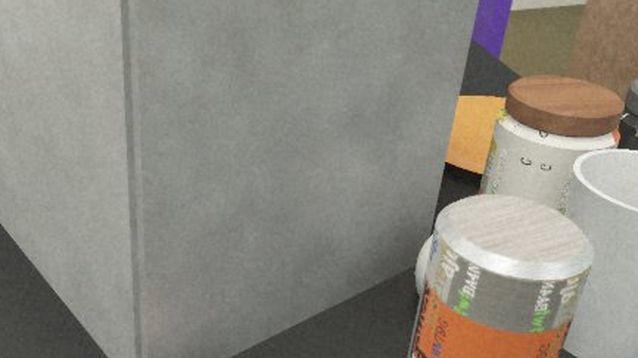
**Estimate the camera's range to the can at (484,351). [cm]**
26.3 cm

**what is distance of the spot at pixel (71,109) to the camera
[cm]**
31.1 cm

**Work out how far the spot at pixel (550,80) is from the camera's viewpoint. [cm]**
45.0 cm

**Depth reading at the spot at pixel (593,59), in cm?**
275.3 cm

